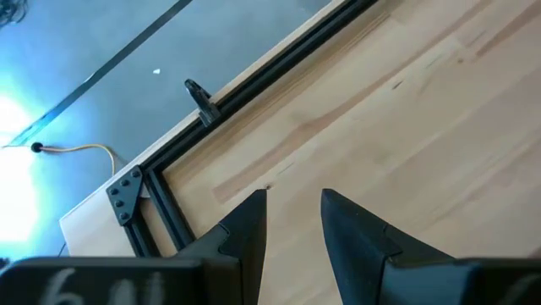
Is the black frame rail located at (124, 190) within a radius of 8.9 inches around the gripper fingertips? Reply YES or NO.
NO

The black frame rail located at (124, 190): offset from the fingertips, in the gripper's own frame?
left by 8.5 inches, then down by 4.7 inches, then forward by 9.4 inches

